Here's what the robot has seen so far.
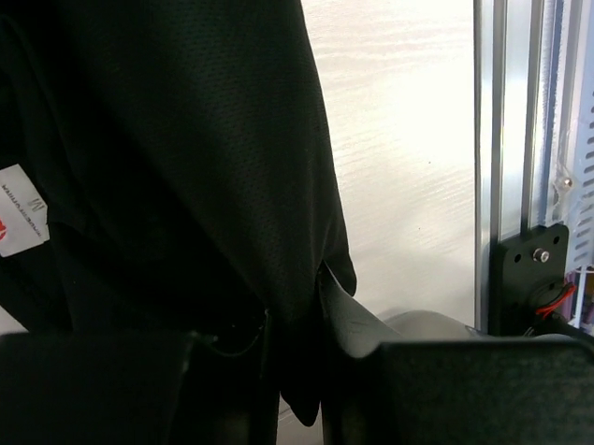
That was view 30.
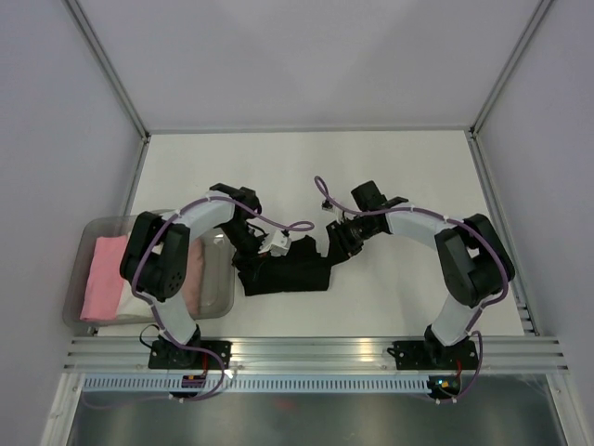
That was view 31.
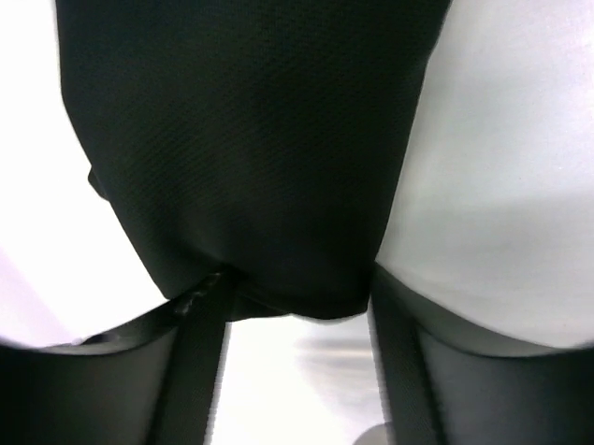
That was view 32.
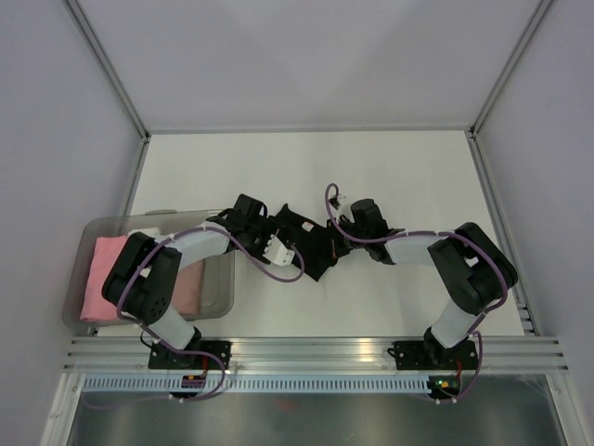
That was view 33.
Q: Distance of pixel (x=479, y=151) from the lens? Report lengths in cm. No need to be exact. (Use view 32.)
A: about 11cm
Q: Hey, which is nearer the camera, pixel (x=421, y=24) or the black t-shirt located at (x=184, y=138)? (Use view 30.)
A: the black t-shirt located at (x=184, y=138)
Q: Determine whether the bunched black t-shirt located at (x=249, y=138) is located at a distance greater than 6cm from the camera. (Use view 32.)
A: yep
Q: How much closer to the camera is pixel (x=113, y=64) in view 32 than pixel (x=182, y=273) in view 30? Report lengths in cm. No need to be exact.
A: 5cm
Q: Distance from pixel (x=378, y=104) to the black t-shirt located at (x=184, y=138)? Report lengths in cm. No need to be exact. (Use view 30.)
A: about 12cm
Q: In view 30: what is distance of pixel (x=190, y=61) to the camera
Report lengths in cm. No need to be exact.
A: about 10cm
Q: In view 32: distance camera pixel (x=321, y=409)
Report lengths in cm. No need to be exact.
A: about 24cm
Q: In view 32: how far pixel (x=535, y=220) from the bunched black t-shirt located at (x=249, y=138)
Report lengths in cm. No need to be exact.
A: about 9cm
